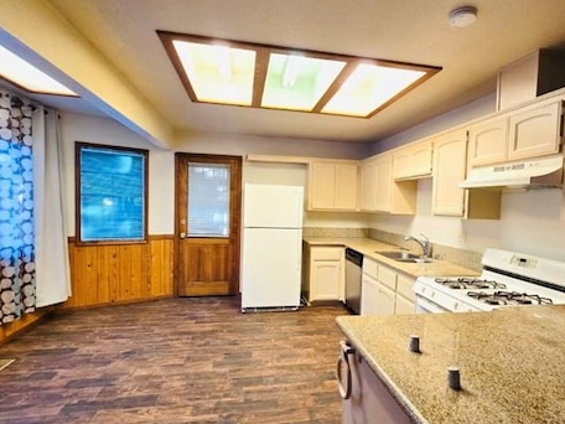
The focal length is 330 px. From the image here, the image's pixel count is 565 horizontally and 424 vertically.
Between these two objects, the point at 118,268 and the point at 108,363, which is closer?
the point at 108,363

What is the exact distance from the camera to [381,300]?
3.26 metres

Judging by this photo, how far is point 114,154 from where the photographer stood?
14.9ft

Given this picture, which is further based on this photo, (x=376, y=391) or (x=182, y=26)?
(x=182, y=26)

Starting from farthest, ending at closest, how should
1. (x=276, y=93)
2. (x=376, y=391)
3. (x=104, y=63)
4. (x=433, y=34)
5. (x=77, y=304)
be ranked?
(x=77, y=304) > (x=276, y=93) > (x=104, y=63) > (x=433, y=34) > (x=376, y=391)

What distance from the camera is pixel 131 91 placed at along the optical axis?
10.2 feet

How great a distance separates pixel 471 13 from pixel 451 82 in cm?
99

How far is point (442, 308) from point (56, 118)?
14.8ft

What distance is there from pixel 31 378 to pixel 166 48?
267 cm

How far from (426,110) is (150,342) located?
143 inches

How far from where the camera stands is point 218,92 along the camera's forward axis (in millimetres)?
3340

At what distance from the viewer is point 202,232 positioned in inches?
197

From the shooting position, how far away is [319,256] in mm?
4508

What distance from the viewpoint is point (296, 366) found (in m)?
2.81

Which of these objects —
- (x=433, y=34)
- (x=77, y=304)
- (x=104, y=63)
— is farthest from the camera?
(x=77, y=304)

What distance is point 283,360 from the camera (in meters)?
2.93

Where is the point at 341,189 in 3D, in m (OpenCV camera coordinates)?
(0.90, -0.33, 4.82)

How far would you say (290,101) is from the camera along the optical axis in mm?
3433

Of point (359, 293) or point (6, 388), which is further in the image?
point (359, 293)

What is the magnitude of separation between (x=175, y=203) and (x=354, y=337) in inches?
161

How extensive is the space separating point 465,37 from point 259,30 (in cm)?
119

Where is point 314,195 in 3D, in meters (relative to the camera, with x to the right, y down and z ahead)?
(0.49, -0.24, 4.79)

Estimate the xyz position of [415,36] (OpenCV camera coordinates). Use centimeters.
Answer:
(78, -102, 188)
